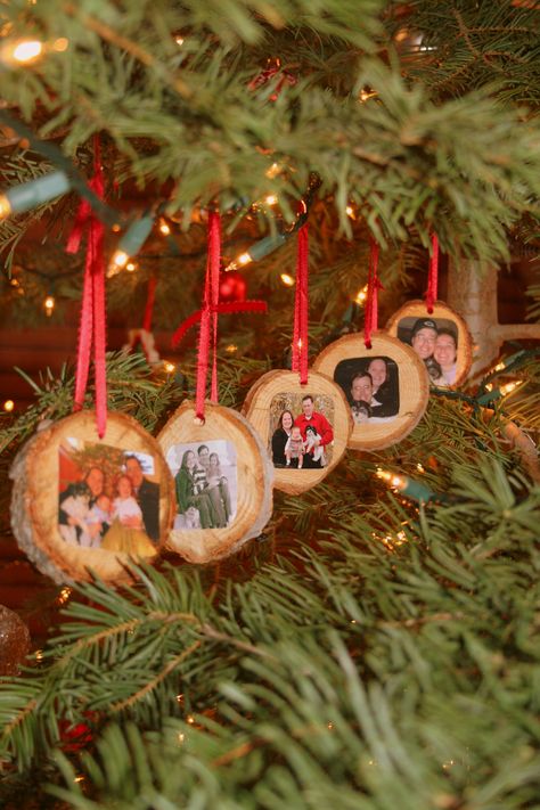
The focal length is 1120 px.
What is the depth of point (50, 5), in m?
0.339
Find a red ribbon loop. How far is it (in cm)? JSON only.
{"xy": [91, 301], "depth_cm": 48.4}
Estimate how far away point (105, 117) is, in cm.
38.0
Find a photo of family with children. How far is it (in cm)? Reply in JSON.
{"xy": [108, 498], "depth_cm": 46.4}
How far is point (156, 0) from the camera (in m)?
0.363
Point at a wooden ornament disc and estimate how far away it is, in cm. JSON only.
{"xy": [91, 499], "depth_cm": 45.9}
